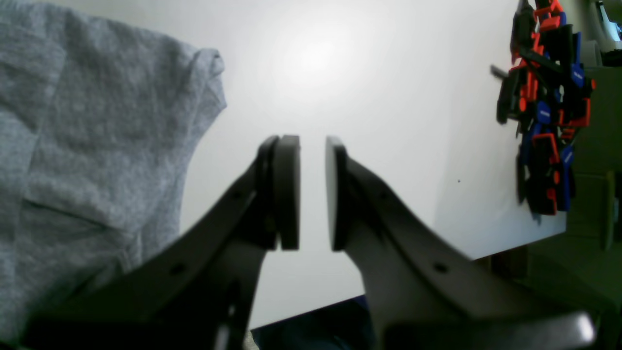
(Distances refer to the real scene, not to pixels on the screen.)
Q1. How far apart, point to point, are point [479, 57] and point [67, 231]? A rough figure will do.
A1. Close to 524 mm.

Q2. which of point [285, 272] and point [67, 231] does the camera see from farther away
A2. That would be point [285, 272].

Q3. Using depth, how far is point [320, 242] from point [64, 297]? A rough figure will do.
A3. 172 mm

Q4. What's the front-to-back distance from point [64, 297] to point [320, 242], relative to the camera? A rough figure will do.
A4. Point [320, 242] is farther by 108 mm.

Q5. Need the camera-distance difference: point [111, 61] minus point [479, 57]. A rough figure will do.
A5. Just about -265 mm.

